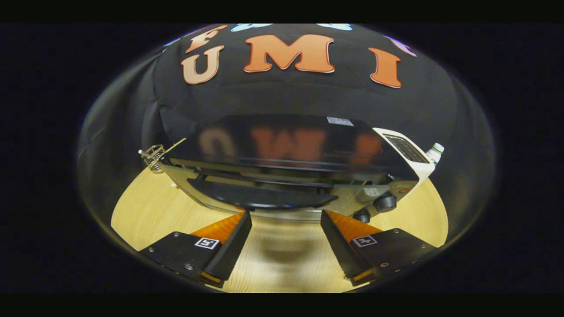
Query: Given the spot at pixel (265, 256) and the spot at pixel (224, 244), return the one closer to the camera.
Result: Should be the spot at pixel (224, 244).
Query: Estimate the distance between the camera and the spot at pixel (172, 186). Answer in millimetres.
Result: It's about 370 millimeters away.
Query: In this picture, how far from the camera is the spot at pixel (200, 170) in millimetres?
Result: Depth: 153 millimeters.
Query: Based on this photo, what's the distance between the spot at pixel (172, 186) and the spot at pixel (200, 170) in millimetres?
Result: It comes to 363 millimeters.
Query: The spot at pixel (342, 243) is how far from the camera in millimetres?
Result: About 84 millimeters.
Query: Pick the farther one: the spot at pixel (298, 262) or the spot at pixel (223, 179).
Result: The spot at pixel (298, 262) lies farther out.
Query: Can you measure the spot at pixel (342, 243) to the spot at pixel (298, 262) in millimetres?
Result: Around 194 millimeters.
